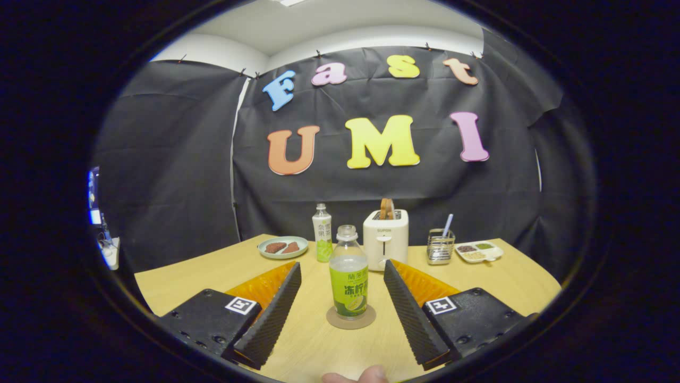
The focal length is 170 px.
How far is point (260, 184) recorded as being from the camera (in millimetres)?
889

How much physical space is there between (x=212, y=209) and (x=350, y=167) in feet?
2.832

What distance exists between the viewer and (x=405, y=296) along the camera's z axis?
8.5 cm

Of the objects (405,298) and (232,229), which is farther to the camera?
(232,229)

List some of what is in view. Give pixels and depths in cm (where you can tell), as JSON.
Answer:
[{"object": "wooden table", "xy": [504, 280]}, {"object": "bottle", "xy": [349, 277], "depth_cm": 22.9}, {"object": "round coaster", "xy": [350, 319], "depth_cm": 24.1}]

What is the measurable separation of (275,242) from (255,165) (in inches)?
21.31

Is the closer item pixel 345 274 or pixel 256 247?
pixel 345 274

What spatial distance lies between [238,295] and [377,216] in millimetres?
603

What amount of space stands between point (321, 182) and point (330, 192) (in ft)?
0.241

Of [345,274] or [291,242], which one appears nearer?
[345,274]

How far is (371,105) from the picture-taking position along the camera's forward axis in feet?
2.516

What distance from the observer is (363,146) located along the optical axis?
2.559ft

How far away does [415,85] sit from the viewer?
0.689 metres

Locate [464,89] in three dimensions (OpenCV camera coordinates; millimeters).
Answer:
(664, -676, 575)

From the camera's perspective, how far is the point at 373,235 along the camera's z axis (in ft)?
1.527

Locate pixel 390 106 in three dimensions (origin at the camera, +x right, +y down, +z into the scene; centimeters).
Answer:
(23.1, -51.7, 74.2)

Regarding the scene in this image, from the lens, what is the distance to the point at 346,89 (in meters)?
0.793

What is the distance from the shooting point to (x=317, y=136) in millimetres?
830
